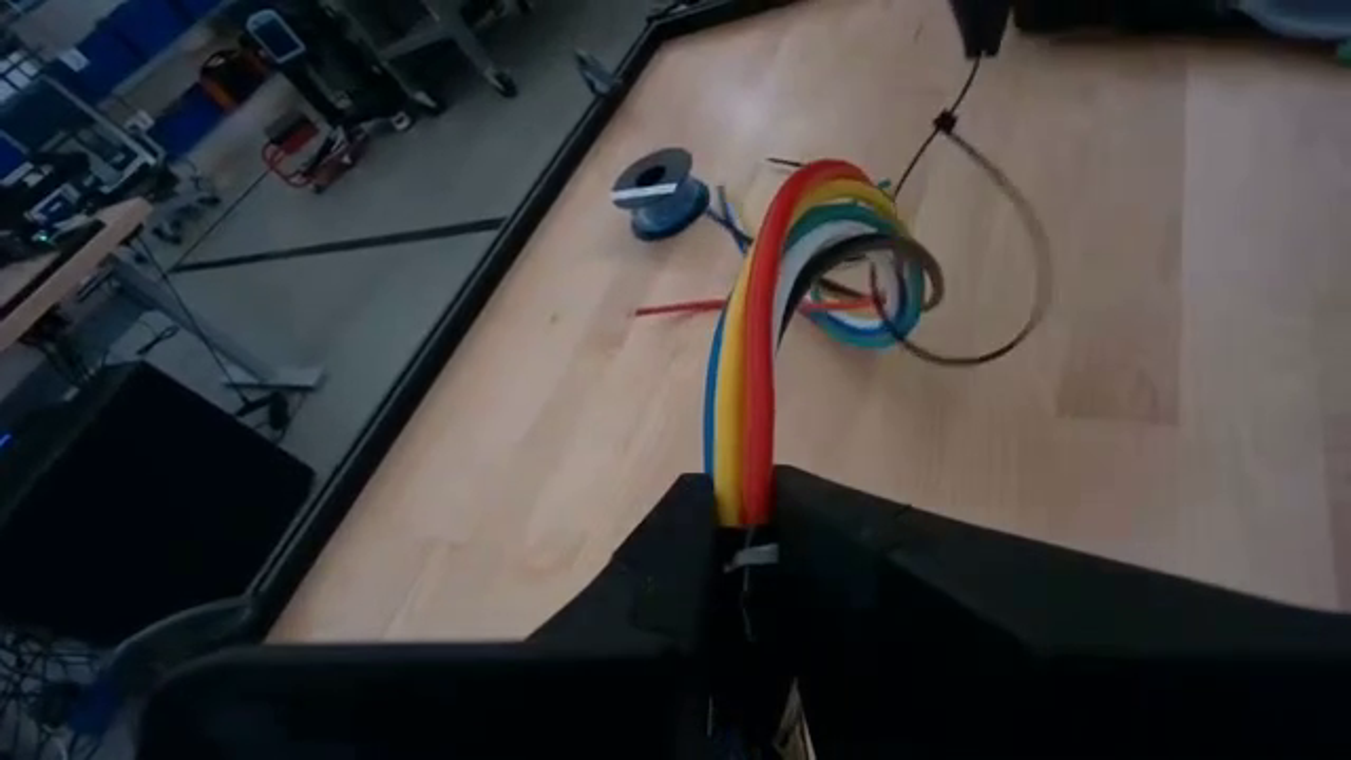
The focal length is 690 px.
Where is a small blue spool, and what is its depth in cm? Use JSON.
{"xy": [659, 191], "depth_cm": 48.9}
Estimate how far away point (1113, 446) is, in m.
0.272
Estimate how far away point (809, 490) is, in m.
0.088
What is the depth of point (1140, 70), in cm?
39.9
